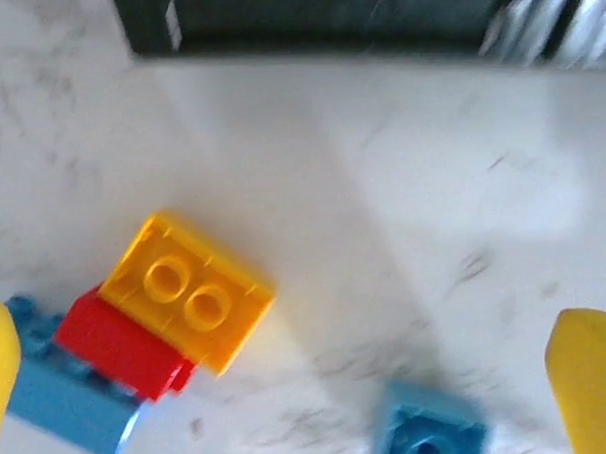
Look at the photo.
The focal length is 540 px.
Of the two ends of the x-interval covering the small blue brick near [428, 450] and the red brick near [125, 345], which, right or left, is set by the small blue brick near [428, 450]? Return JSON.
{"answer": "right"}
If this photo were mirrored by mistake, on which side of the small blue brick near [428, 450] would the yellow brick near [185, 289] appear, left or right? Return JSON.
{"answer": "right"}
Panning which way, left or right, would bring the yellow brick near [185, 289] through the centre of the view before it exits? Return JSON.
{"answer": "left"}
